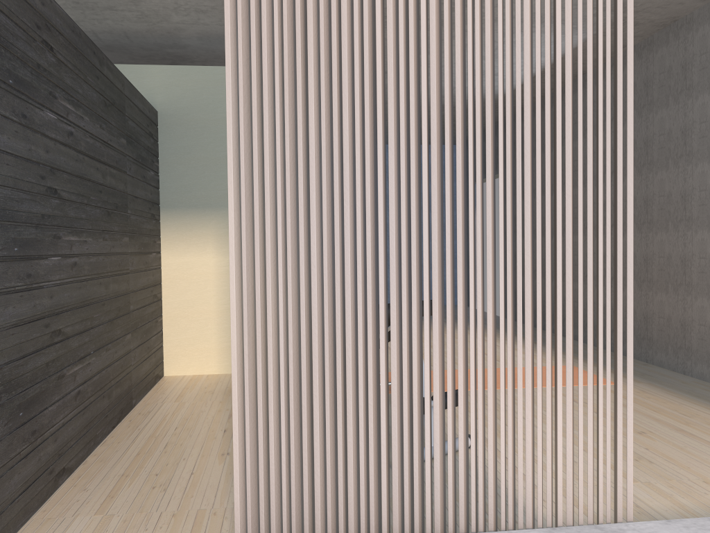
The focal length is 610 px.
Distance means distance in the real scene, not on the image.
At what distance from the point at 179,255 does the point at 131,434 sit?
1.88 metres

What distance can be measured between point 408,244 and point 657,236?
13.8ft

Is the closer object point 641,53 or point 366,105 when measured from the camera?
point 366,105

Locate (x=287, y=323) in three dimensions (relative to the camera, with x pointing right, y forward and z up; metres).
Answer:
(-0.18, 1.62, -0.15)

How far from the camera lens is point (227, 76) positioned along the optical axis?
5.13 feet

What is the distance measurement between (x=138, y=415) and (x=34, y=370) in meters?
1.50

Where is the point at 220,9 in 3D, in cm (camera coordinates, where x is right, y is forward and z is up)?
(-98, 446, 186)

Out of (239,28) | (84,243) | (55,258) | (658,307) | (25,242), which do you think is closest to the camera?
(239,28)

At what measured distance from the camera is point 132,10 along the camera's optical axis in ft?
14.6

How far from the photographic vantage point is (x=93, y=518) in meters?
2.37

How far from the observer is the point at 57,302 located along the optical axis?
8.87 ft

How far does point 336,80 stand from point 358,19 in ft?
0.55

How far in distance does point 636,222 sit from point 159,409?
4.22 meters

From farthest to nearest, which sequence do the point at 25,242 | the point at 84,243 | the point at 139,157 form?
the point at 139,157 → the point at 84,243 → the point at 25,242

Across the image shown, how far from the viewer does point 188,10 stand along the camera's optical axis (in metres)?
4.48

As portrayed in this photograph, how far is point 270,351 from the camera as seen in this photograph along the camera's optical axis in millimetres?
1594

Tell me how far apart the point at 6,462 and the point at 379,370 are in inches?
57.4

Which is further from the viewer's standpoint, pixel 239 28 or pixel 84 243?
pixel 84 243

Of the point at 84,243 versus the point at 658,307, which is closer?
the point at 84,243

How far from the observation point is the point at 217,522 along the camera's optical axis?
2322mm

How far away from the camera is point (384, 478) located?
164cm

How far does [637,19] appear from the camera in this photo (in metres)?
4.76

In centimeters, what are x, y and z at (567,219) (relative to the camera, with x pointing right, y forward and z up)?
(58, 168, 13)
